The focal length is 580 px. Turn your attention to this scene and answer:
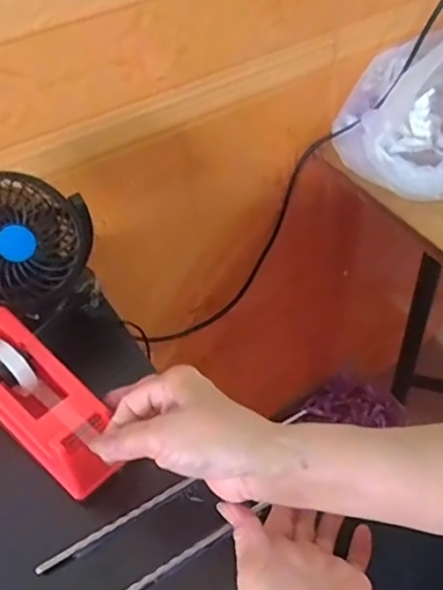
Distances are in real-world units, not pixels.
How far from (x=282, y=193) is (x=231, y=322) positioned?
0.949ft

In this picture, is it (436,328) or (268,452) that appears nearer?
(268,452)

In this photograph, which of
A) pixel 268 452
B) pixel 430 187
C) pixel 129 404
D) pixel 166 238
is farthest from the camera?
pixel 166 238

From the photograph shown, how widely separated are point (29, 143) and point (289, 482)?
0.40 m

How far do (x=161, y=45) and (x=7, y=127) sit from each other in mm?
160

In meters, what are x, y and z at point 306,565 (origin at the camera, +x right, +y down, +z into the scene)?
(0.054, 0.172, 0.344)

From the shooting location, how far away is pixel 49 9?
0.51m

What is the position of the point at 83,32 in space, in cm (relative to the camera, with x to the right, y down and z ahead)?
(-11.1, -21.7, 53.6)

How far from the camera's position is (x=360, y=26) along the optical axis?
0.69 m

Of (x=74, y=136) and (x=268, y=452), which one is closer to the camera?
(x=268, y=452)

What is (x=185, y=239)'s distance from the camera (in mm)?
731

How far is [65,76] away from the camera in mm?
547

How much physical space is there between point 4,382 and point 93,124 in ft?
0.88

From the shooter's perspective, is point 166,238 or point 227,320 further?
point 227,320

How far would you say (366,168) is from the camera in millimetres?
692

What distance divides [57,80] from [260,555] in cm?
43.0

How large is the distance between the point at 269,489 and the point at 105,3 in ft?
1.40

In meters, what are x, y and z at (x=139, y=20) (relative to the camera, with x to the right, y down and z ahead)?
(-0.068, -0.240, 0.561)

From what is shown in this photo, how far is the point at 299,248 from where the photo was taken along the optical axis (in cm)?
98.1

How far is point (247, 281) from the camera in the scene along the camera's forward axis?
845 millimetres

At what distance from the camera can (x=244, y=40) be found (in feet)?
2.07

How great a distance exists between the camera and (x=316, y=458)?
329 millimetres

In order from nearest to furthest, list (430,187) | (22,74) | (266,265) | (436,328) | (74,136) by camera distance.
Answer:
(22,74), (74,136), (430,187), (266,265), (436,328)
